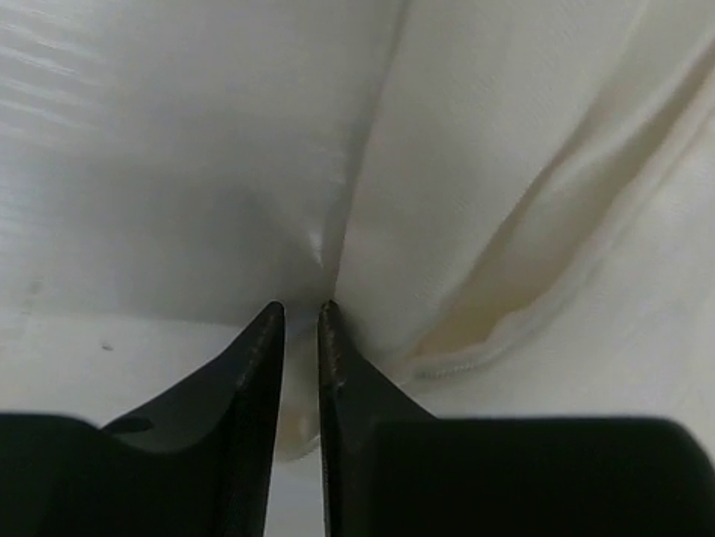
How far does the spot at pixel column 564, row 103 lie from the point of view of this shot? Use centimeters. Tell me briefly.
Answer:
Estimated at 13.9 cm.
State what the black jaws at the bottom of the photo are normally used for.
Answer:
Gripping and holding objects
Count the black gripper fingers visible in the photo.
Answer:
There are two black gripper fingers.
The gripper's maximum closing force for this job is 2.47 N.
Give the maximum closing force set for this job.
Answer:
The maximum closing force is 2.47 N.
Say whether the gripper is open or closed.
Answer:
The gripper is slightly open, with a narrow gap between its fingertips.
